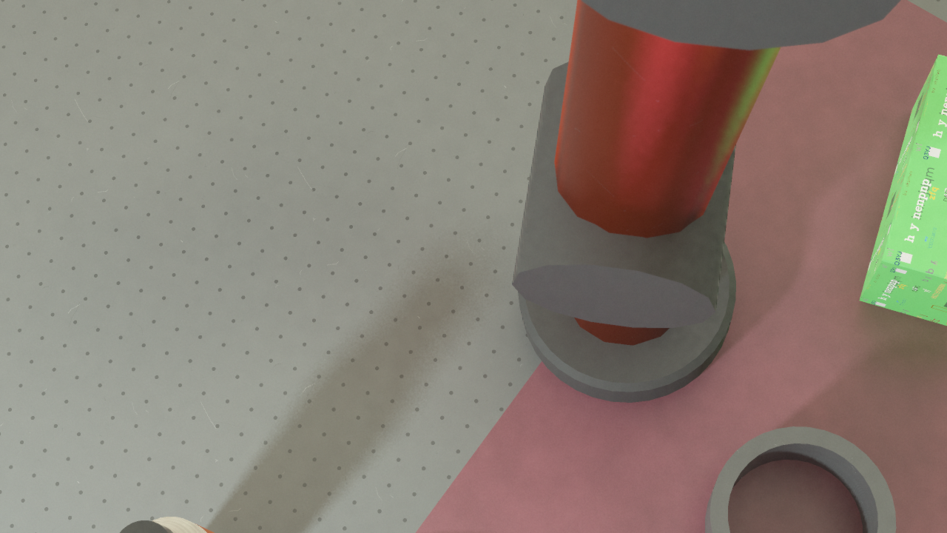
Query: What's the as-the-crow-flies distance from the point at (634, 344) to the point at (592, 292) in millimetres? Format: JSON
Result: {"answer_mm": 143}
Query: Need the camera-distance difference: the point at (592, 292) minus the point at (653, 63). (Unit: millimetres) Format: JSON
Result: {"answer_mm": 195}
Query: Is it the point at (779, 158) or the point at (592, 211) that's farther from the camera? Format: JSON
Result: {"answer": "point at (779, 158)"}
Query: How far is the point at (103, 443) from me, looking through this camera in millimetres? Format: JSON
Result: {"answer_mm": 826}
